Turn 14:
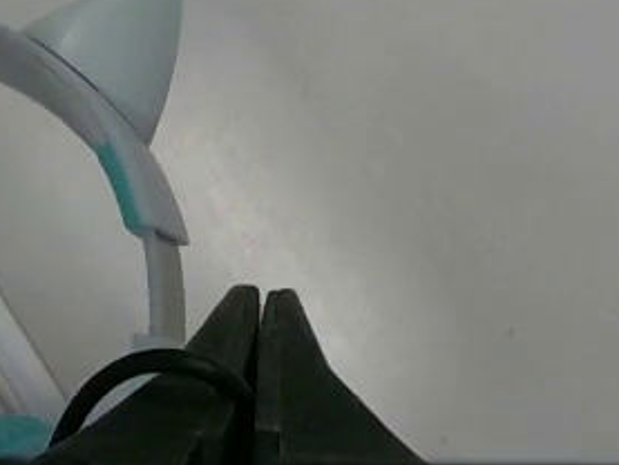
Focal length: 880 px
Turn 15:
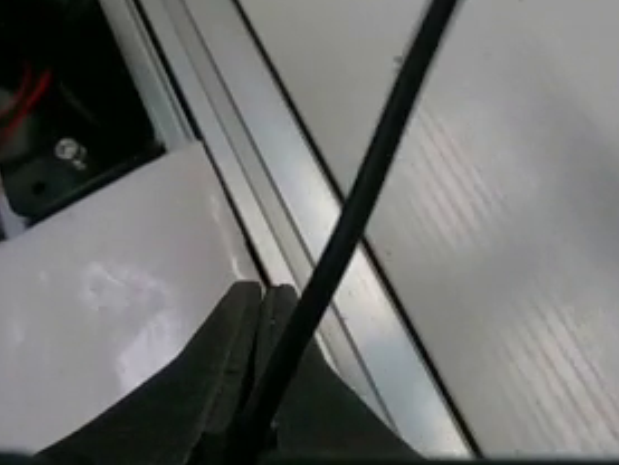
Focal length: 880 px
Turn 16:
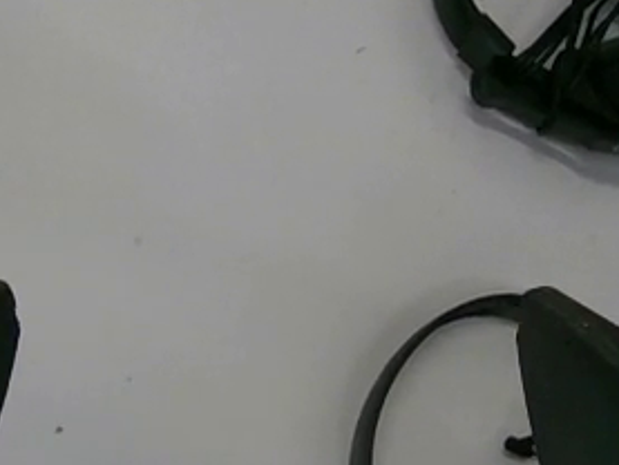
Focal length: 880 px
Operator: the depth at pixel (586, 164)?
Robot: approx. 0.489 m
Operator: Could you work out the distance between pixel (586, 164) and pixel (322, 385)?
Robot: approx. 0.202 m
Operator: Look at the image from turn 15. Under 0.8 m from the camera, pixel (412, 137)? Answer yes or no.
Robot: yes
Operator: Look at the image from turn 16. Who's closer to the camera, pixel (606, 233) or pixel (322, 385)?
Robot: pixel (322, 385)
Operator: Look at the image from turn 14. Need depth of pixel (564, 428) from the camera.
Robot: approx. 0.419 m
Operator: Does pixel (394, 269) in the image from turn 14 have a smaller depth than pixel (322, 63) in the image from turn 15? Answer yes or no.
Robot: no
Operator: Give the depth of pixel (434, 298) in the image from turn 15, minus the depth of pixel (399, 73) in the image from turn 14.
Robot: -0.161 m
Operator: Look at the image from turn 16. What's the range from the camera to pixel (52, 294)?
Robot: approx. 0.380 m
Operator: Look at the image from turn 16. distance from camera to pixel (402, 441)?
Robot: approx. 0.406 m
